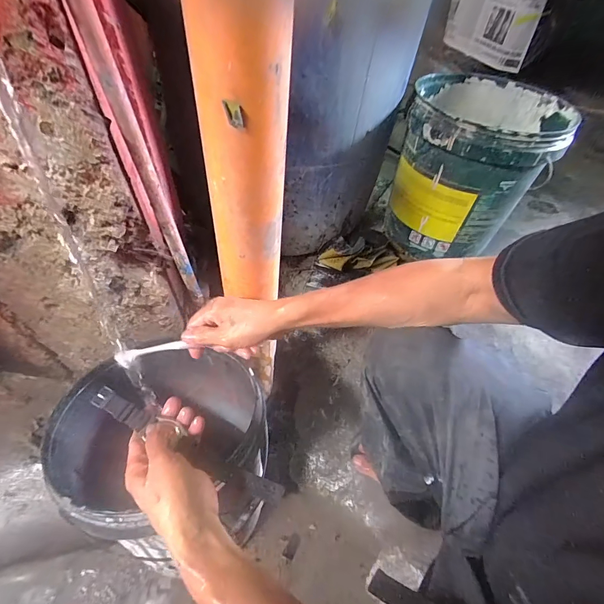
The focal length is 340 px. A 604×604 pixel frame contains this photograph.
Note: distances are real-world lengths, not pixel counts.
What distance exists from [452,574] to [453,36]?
1.962m

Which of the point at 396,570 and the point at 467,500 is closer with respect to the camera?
the point at 467,500

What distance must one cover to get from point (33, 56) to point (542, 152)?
68.2 centimetres

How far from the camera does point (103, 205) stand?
1.352 feet

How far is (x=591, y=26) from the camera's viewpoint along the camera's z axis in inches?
42.47

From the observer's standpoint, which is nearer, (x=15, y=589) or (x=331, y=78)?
(x=331, y=78)

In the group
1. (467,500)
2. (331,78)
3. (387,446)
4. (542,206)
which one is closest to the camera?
(467,500)

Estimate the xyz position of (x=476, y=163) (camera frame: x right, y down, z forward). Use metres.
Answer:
(0.304, -0.241, 0.589)

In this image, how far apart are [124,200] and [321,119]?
1.077 ft

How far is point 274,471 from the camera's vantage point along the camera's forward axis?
708mm

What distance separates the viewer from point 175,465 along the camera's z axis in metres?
0.332

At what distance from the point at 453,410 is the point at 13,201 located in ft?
1.788

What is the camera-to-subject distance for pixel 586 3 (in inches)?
40.66

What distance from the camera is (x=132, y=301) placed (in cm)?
55.7

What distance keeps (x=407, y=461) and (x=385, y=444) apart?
0.123ft

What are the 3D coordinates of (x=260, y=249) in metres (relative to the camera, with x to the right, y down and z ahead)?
(-0.049, -0.063, 0.404)

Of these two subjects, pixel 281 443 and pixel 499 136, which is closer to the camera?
pixel 499 136

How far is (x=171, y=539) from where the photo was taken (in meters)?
0.291

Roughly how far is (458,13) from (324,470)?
73.37 inches

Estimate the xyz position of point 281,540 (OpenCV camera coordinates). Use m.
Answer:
(-0.039, 0.460, 0.650)

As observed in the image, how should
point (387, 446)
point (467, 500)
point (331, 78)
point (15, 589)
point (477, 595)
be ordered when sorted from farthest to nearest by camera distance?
1. point (15, 589)
2. point (331, 78)
3. point (387, 446)
4. point (467, 500)
5. point (477, 595)

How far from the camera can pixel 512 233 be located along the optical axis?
89.1 cm

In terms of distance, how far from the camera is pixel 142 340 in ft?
2.068
